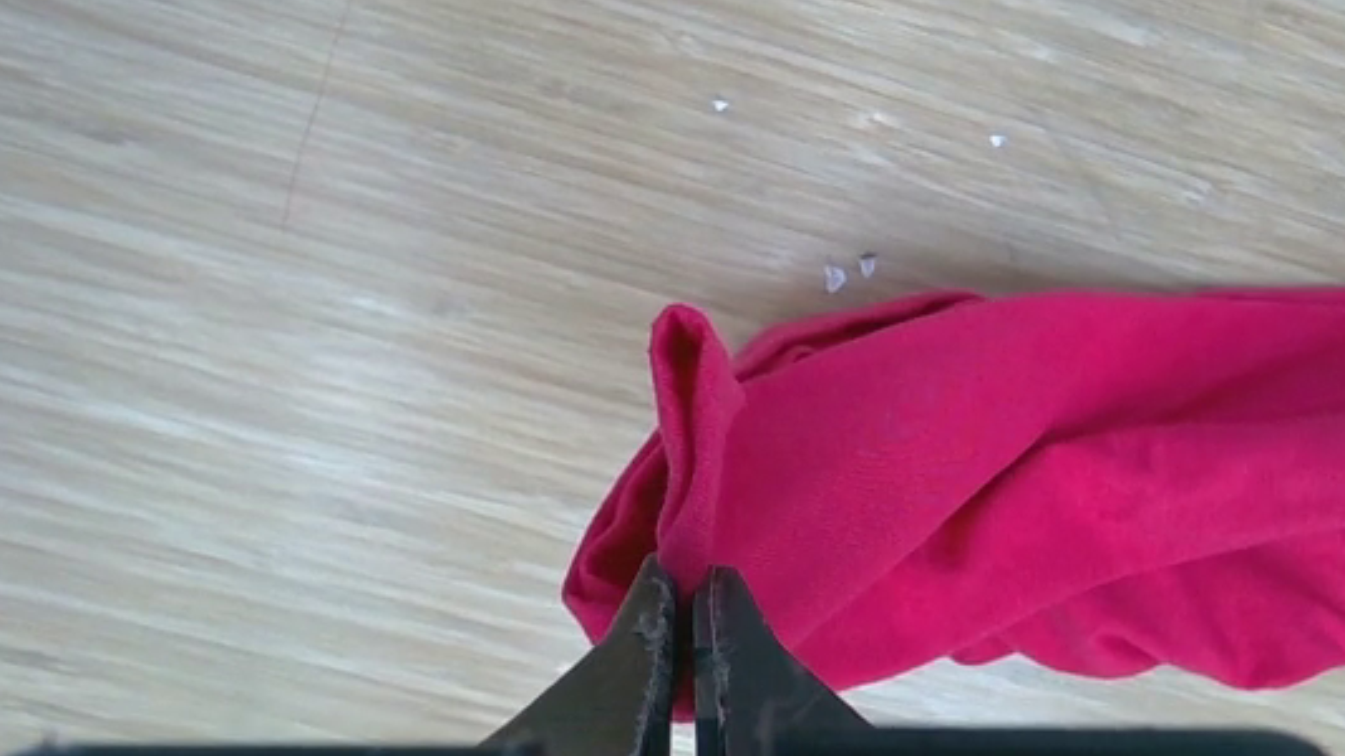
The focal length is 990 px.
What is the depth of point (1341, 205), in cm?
29.8
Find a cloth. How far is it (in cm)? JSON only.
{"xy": [1235, 487], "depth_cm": 28.0}
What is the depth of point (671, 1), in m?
0.275
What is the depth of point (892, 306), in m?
0.293
